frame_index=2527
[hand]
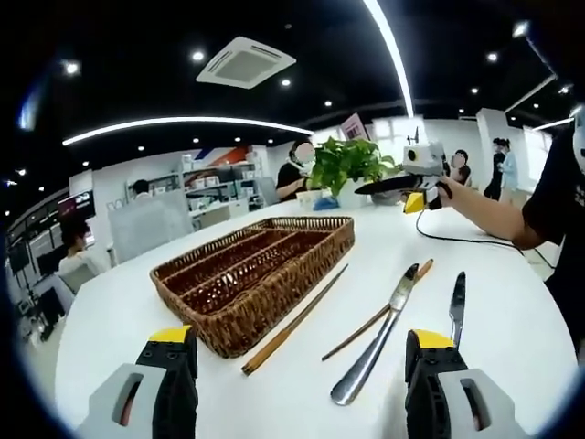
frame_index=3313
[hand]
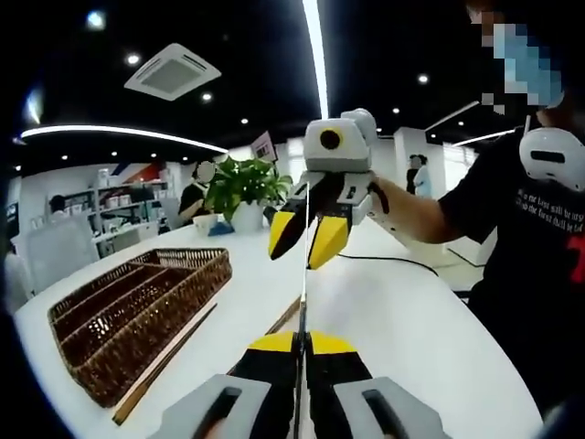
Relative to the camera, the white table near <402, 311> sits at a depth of 208 mm.
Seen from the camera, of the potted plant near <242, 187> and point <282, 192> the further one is point <282, 192>.
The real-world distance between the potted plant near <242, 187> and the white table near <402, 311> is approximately 645 mm.
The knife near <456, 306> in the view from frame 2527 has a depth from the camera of 152 mm.
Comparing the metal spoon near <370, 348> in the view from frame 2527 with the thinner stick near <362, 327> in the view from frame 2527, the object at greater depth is the thinner stick.
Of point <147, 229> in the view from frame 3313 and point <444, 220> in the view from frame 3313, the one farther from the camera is point <147, 229> in the view from frame 3313.
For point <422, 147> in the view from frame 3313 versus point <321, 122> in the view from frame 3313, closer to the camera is point <321, 122> in the view from frame 3313.
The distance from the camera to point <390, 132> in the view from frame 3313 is 4104 mm.
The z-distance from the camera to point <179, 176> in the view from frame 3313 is 4643 mm.
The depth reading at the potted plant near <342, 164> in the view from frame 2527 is 693 mm.
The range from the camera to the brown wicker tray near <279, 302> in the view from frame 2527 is 199 mm.
